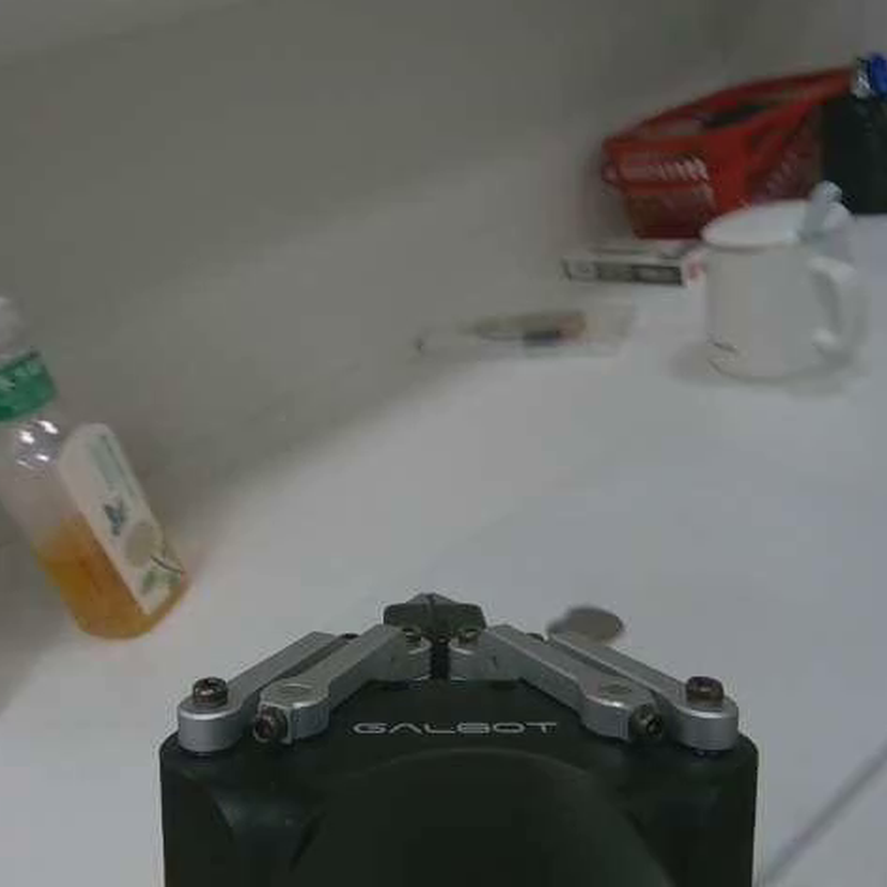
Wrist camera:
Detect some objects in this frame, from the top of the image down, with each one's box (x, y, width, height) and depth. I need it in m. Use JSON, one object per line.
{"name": "red plastic basket", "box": [601, 70, 248, 169], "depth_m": 0.724}
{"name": "white small box", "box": [562, 239, 143, 47], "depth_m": 0.747}
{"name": "clear plastic package", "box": [415, 301, 220, 56], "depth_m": 0.632}

